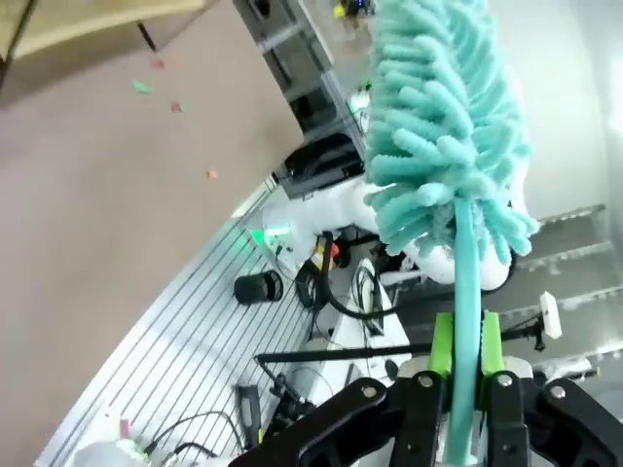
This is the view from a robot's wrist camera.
1. Please tell me the depth of the point at <28, 175> as seen from the camera. Measure in mm.
387
2. the depth at the point at <225, 445> (mm)?
601
3. Is the point at <91, 94> more remote from the camera than the teal fluffy duster at <444, 118>?
Yes.
4. Next: the point at <171, 411> or the point at <196, 209>, which is closer to the camera?
point at <171, 411>
5. Distance between the point at <28, 175> and the teal fluffy duster at <444, 118> please
Measure in mm.
548
